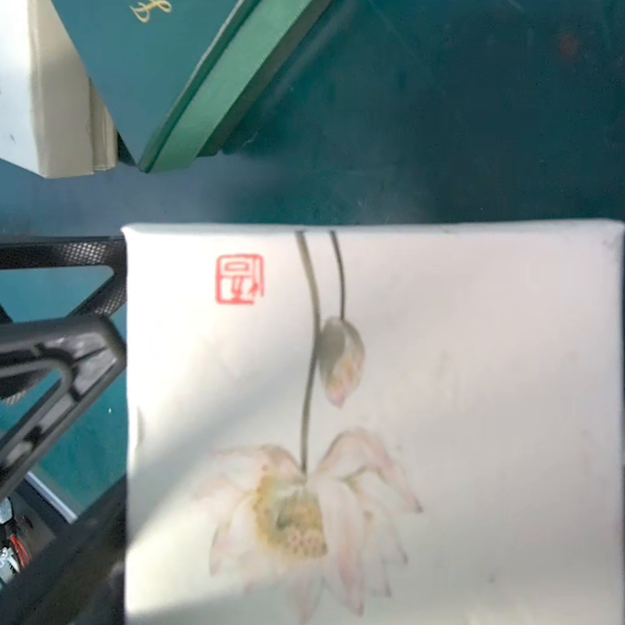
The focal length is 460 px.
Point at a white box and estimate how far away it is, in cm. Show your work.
Pixel: (375, 488)
Opposite edges: (129, 444), (620, 443)
Span in pixels = sqrt((620 - 129)^2 + (444 - 443)^2) = 491 px
Real span ≈ 7.6 cm
Distance = focal length * real span / span in pixels = 460 * 7.6 / 491 = 7.1 cm
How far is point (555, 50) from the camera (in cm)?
11.3
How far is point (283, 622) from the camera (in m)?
0.070
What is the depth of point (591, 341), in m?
0.070
